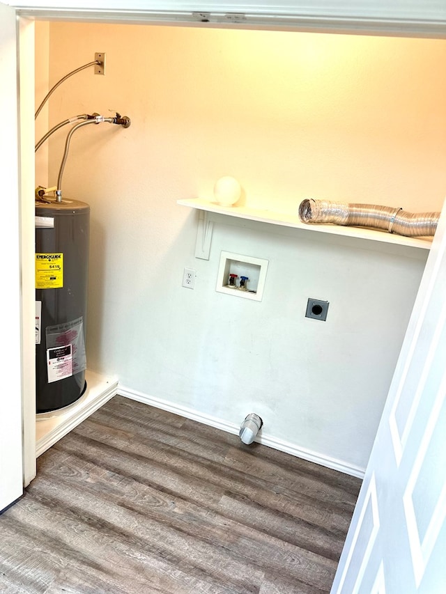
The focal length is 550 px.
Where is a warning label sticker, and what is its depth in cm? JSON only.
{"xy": [38, 322], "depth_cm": 283.9}
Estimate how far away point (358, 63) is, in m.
2.58
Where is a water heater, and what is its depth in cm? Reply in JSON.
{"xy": [60, 300], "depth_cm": 287.9}
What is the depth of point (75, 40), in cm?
301.1
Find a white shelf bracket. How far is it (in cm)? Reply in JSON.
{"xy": [203, 236], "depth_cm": 303.4}
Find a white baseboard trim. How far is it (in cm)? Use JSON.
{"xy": [236, 429], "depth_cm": 327.9}
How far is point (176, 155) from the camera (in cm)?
299.3
